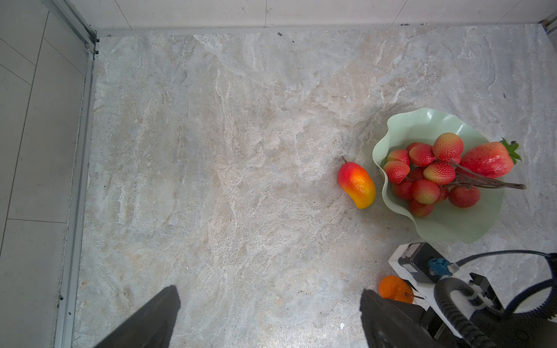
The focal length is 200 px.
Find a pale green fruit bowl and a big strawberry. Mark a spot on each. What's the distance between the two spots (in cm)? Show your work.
Pale green fruit bowl: pixel (451, 224), depth ≈ 35.9 cm
Big strawberry: pixel (490, 160), depth ≈ 33.2 cm
Offset across the image ≈ 11.6 cm
Depth offset = 35.9 − 33.2 = 2.7 cm
Total distance = √(offset across the image² + depth offset²) = √(11.6² + 2.7²) = 11.9 cm
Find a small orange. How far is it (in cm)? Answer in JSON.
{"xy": [393, 289], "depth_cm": 31.9}
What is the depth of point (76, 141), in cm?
36.5
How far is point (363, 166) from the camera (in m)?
0.381
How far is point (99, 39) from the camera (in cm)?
39.6
